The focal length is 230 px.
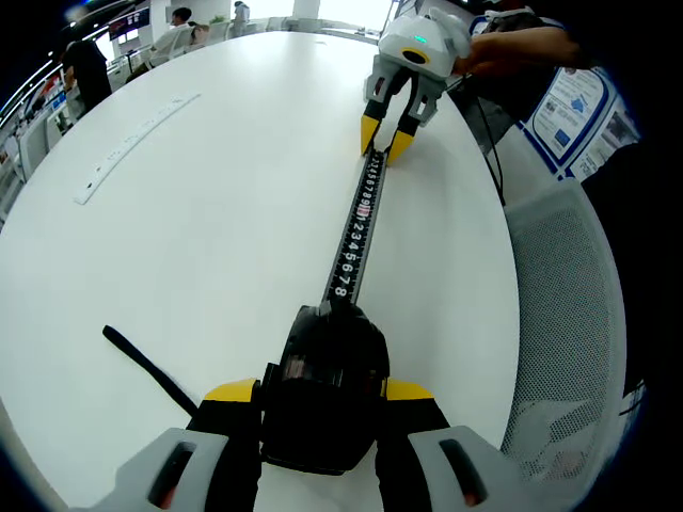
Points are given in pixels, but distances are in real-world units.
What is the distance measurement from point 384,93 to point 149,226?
0.29m

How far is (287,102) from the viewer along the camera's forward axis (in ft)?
0.95

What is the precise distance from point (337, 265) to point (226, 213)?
0.363 feet

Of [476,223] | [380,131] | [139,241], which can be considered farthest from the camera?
[380,131]

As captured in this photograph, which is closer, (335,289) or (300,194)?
(335,289)

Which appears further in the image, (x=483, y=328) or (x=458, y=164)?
(x=458, y=164)

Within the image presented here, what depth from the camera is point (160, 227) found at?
0.17m

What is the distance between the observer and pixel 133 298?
14.1cm

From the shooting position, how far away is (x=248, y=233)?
18.4 centimetres

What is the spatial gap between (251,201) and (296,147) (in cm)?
9.7

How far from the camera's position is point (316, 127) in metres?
0.27

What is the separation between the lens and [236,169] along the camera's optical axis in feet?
0.69

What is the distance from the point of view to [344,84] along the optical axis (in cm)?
36.7

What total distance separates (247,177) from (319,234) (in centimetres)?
10.0

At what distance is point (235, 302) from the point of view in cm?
15.9

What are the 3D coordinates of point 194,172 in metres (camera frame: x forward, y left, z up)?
(0.203, 0.147, 0.109)

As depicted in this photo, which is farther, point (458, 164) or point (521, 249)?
point (458, 164)

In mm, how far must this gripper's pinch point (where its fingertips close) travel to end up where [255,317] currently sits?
74

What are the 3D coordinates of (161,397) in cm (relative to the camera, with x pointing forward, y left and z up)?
(11.7, 12.6, -9.6)

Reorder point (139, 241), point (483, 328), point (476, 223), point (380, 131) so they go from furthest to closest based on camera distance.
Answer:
point (380, 131)
point (476, 223)
point (483, 328)
point (139, 241)

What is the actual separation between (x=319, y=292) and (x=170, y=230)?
15.0cm

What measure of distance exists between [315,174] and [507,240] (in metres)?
0.28

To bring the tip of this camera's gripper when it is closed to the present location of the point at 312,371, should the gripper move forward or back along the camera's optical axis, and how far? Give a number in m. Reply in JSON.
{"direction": "back", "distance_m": 0.034}

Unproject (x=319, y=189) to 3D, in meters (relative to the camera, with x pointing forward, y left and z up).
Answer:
(0.216, 0.008, 0.081)

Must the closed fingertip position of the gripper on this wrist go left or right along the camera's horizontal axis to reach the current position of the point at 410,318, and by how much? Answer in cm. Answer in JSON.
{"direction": "right", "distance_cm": 6.5}

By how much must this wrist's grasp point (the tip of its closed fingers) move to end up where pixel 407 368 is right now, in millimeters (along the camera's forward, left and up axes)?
(45, -59, -19)

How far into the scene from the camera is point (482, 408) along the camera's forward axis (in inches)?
6.00
